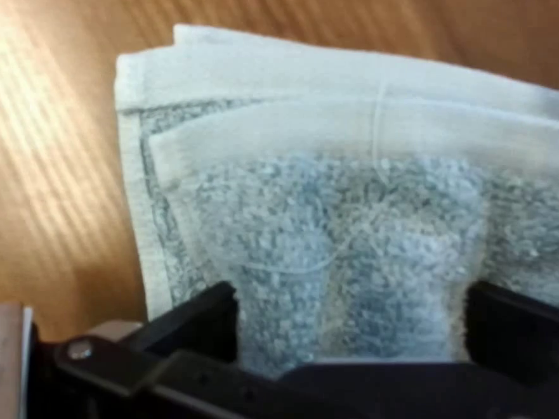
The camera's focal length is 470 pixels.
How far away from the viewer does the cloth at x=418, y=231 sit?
13.4 centimetres
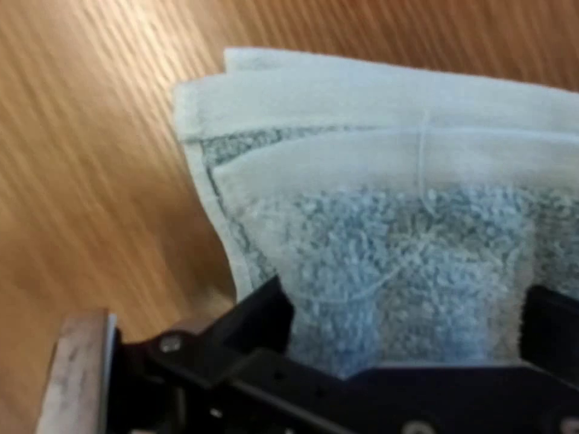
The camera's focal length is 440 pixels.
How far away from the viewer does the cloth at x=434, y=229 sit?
12.6 centimetres
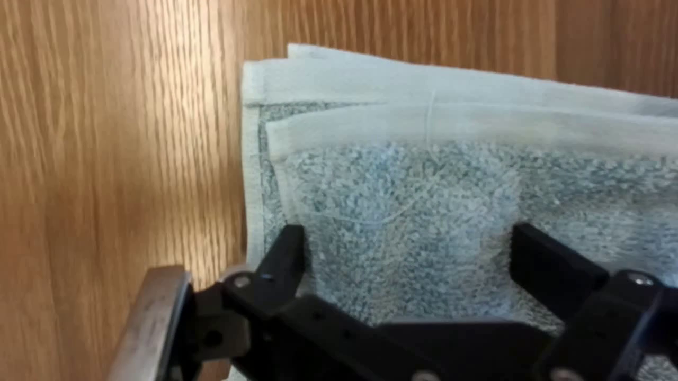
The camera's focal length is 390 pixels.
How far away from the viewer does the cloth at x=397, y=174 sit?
14.5 centimetres
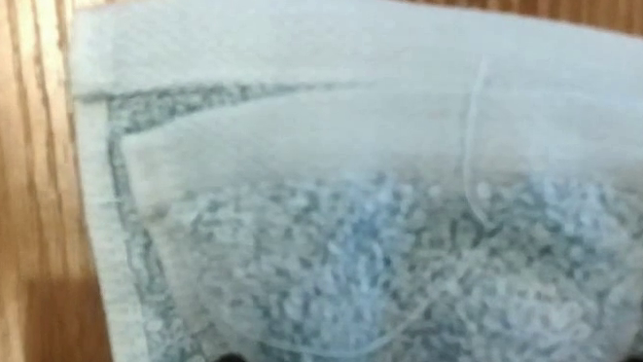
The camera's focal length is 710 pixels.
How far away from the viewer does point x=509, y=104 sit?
12.5 centimetres
